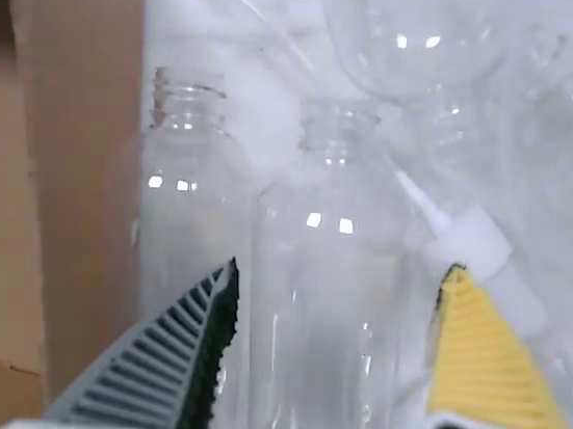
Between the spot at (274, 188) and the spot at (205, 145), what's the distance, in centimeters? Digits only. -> 2.3
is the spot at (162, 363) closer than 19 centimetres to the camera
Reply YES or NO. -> YES
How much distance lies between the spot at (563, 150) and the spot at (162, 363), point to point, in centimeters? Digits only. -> 11.4
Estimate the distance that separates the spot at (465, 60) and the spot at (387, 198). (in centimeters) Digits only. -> 4.1
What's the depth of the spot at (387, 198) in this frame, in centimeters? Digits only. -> 13.2
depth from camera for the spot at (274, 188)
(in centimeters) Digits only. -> 13.6
